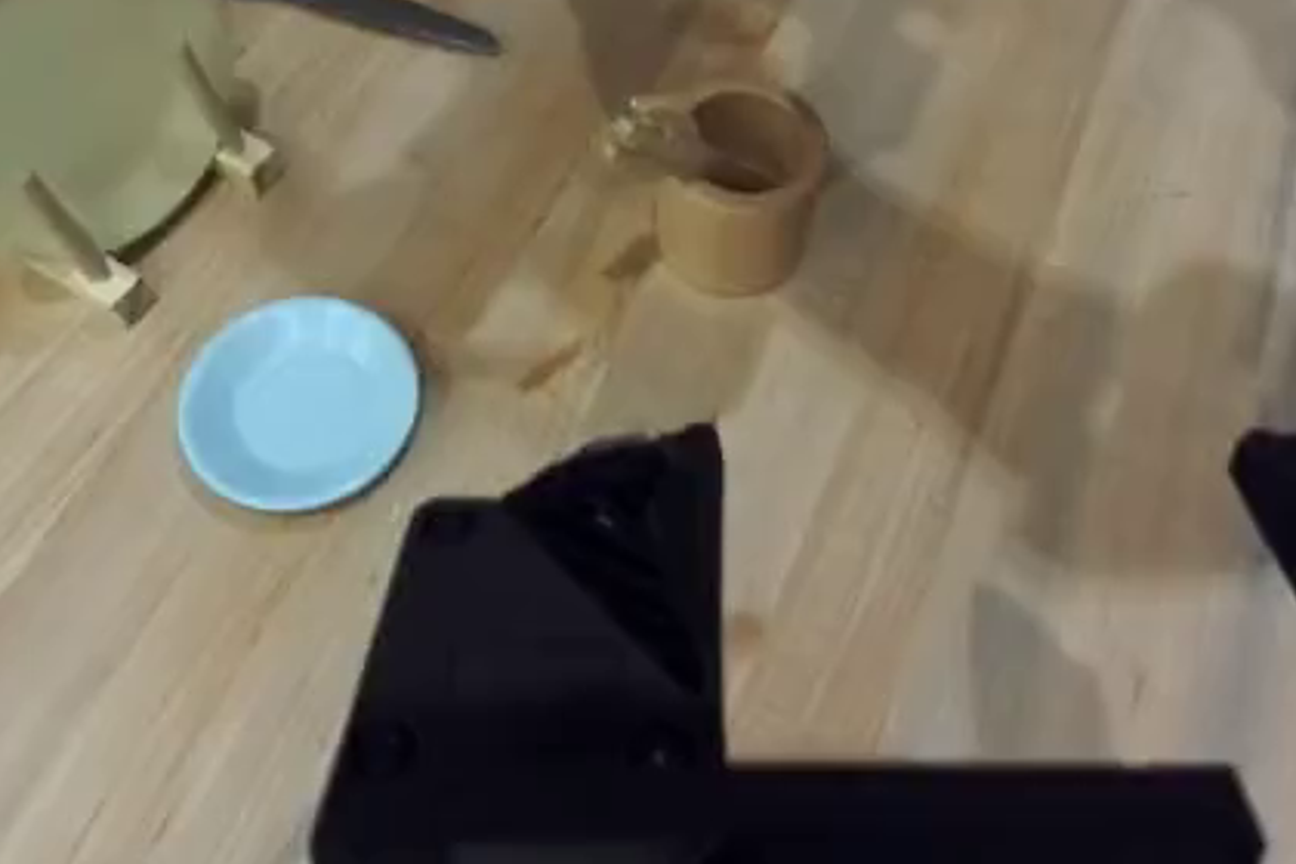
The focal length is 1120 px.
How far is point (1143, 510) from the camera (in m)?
0.396
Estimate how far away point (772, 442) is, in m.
0.397
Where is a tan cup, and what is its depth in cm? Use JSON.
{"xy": [729, 140], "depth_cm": 40.7}
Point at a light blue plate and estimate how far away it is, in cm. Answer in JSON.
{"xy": [297, 396], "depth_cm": 38.8}
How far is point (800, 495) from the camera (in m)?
0.389
